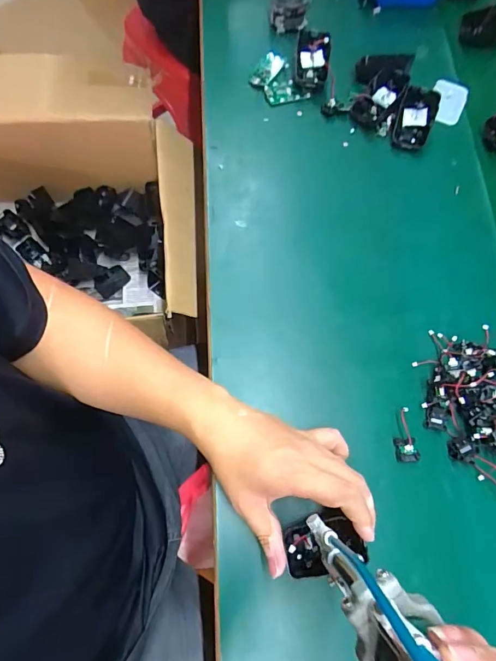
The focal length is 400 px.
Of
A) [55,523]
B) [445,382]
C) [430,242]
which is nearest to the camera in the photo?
[55,523]

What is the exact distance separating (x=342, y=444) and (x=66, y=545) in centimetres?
24.1

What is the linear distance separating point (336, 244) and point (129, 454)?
13.08 inches

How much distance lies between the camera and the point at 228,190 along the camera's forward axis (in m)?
0.491

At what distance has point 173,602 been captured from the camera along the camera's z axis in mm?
473

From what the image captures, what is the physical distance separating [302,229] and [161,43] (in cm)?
63.5

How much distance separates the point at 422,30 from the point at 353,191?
323 mm

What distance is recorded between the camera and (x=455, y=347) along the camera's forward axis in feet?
1.369

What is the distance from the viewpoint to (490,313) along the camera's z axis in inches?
17.25

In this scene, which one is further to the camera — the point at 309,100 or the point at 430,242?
the point at 309,100

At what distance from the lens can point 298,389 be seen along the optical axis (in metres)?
0.428

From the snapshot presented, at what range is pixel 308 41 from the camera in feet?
1.710

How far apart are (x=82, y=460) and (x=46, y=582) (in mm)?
103

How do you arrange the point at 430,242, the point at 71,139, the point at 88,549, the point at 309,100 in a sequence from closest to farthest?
the point at 88,549, the point at 430,242, the point at 309,100, the point at 71,139

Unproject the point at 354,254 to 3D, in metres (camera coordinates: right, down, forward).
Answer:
(0.122, -0.086, 0.462)

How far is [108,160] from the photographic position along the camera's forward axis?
2.381 ft

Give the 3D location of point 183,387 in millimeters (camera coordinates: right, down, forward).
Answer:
(-59, 52, 363)

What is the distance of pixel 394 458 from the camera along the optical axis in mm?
394

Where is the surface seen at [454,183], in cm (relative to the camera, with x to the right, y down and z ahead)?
(25.0, -17.7, 49.2)

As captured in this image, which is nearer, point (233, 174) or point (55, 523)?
point (55, 523)

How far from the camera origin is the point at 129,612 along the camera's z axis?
38.1 centimetres

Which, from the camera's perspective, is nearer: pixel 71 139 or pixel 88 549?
pixel 88 549

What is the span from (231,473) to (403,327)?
244 millimetres
